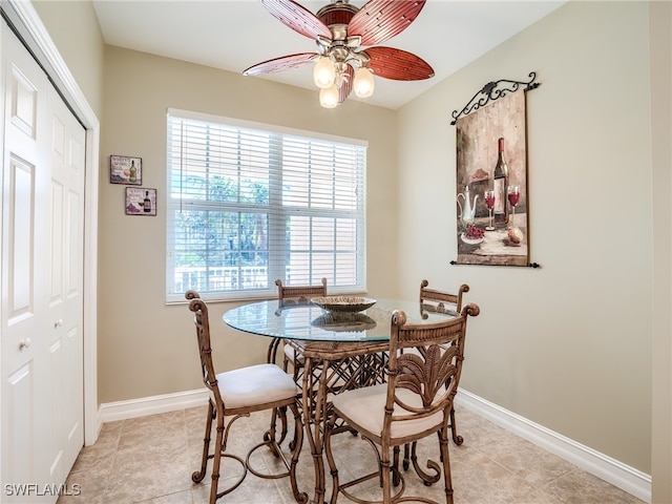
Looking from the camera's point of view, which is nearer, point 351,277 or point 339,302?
point 339,302

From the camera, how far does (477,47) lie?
8.39ft

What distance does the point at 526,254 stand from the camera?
90.4 inches

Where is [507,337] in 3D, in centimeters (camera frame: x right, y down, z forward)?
(125, 62, 247)

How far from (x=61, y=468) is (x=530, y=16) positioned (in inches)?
149

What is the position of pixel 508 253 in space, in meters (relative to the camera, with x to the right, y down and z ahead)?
(1.23, 0.01, 2.41)

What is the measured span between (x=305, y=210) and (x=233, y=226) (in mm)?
692

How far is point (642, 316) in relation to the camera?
1750 millimetres

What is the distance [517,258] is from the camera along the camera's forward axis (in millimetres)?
2357

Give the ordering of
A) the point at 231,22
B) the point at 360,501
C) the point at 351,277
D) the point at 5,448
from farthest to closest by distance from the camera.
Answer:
the point at 351,277 > the point at 231,22 > the point at 360,501 > the point at 5,448

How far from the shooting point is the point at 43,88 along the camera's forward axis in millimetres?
1463

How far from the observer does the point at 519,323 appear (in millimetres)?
2383

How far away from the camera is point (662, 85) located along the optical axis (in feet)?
4.10

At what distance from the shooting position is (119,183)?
2.51m

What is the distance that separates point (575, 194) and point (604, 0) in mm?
1079

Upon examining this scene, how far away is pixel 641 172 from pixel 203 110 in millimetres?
2963

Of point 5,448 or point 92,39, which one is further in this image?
point 92,39

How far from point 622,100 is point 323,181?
227cm

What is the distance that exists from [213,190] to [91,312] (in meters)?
1.26

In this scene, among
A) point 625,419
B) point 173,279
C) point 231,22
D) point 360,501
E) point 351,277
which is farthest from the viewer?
point 351,277

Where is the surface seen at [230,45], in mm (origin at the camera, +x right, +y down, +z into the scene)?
(-788, -1542, 2535)

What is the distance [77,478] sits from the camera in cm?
184

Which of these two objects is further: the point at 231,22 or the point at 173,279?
the point at 173,279
